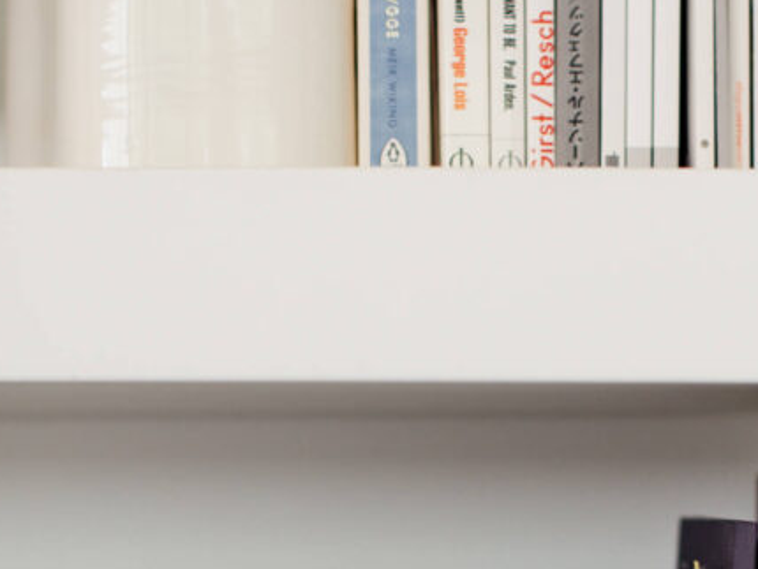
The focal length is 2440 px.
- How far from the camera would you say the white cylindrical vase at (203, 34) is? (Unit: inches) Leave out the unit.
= 36.6
